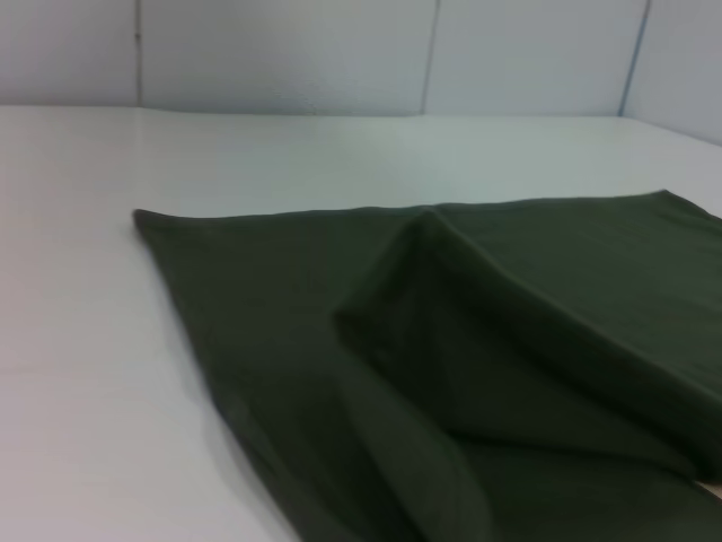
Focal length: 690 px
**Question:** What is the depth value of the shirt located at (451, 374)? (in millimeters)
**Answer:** Approximately 344mm

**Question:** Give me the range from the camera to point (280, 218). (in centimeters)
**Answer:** Approximately 53.3cm

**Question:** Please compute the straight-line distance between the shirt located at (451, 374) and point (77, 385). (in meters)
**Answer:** Approximately 0.176m

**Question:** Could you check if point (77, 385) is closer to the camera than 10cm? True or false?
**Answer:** False

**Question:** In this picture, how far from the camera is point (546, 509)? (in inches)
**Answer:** Approximately 10.5in

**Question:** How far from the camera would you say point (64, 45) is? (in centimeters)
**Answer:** Approximately 78.6cm

